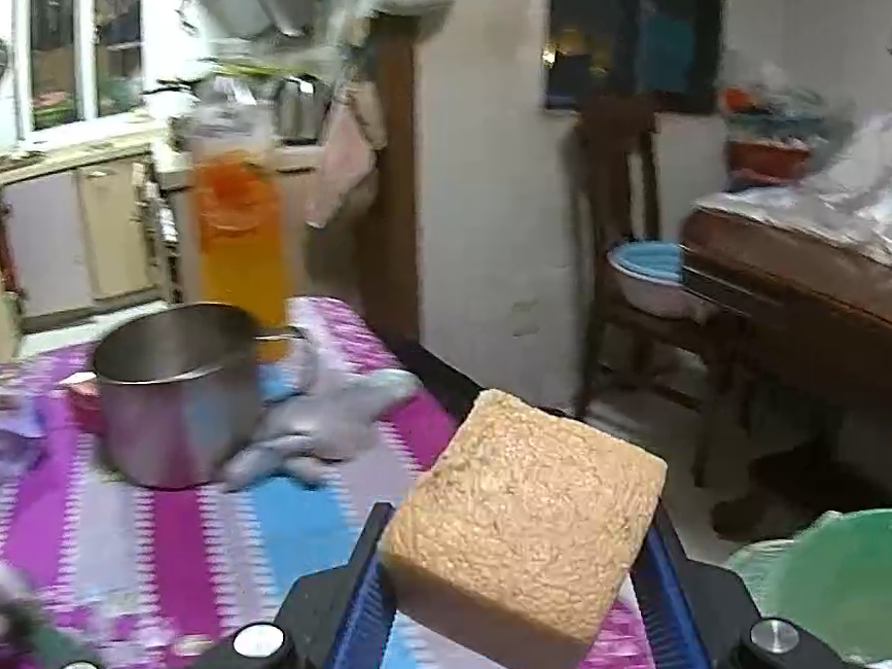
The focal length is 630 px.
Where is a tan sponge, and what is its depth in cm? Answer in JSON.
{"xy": [510, 550], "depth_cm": 9.8}
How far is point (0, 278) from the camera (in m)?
2.136
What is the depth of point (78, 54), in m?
2.454
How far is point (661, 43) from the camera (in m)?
1.815
